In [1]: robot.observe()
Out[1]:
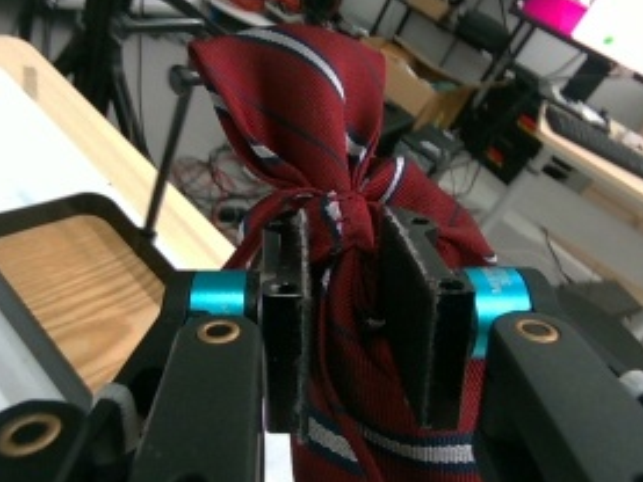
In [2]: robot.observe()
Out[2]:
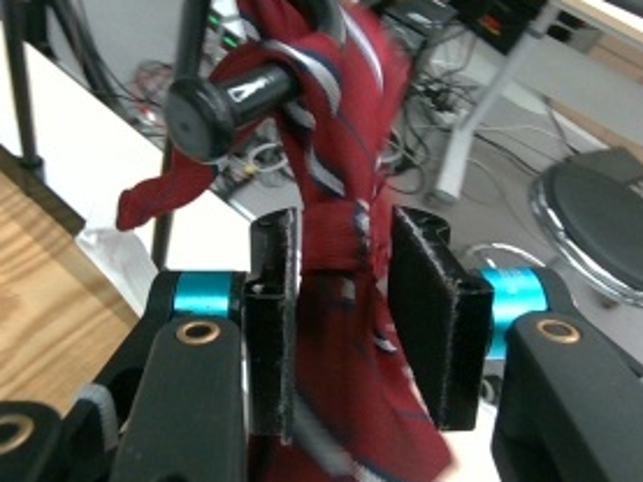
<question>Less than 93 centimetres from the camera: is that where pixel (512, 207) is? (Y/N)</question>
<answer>N</answer>
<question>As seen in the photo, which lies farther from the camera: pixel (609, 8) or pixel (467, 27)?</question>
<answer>pixel (467, 27)</answer>
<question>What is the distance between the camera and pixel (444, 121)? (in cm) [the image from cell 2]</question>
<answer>182.5</answer>
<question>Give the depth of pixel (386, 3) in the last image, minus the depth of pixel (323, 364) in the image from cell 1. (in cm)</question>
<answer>137.9</answer>
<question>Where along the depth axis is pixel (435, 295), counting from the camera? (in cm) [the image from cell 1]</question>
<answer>7.7</answer>
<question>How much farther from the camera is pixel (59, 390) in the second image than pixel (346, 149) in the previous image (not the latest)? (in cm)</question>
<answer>7.0</answer>
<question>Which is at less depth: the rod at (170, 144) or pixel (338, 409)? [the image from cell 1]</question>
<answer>pixel (338, 409)</answer>
